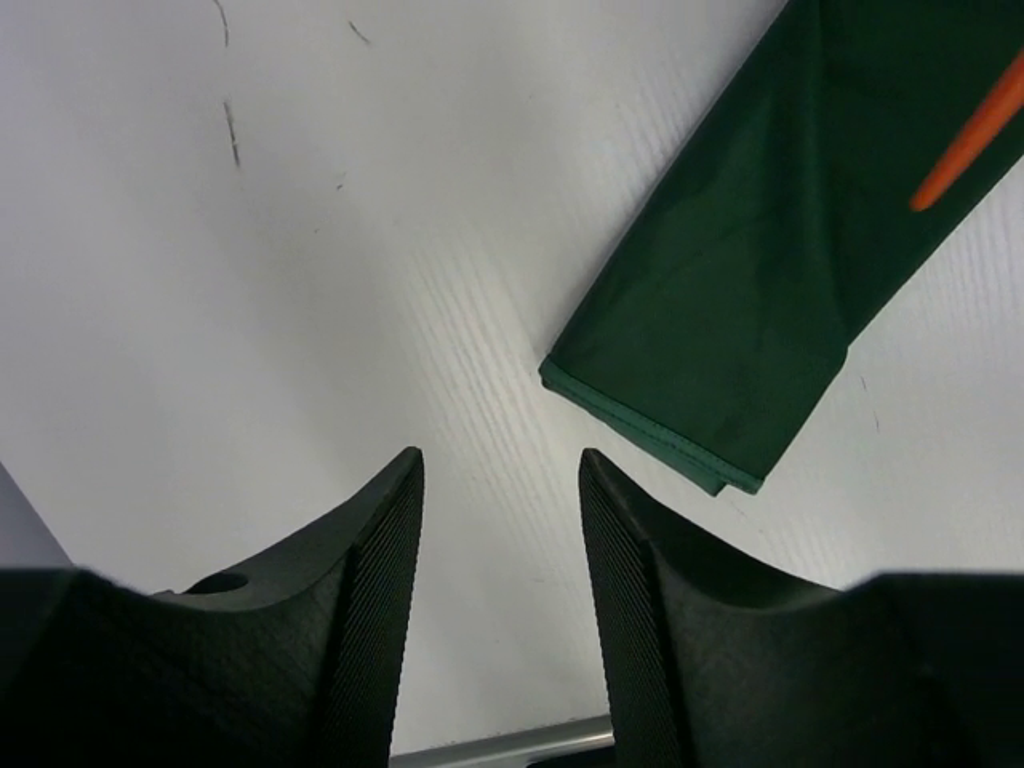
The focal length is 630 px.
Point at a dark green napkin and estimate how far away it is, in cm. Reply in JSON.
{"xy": [776, 236], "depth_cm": 21.6}
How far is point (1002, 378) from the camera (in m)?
0.244
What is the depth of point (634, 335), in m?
0.235
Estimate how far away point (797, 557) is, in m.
0.282
